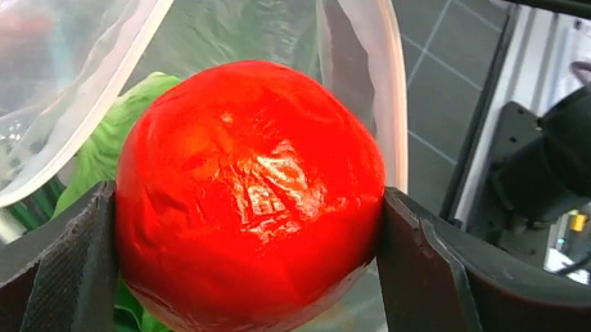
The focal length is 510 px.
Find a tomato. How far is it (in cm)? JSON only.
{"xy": [251, 180], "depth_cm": 11.5}
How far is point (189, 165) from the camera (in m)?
0.117
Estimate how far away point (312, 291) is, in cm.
11.8
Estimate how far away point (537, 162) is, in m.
0.385
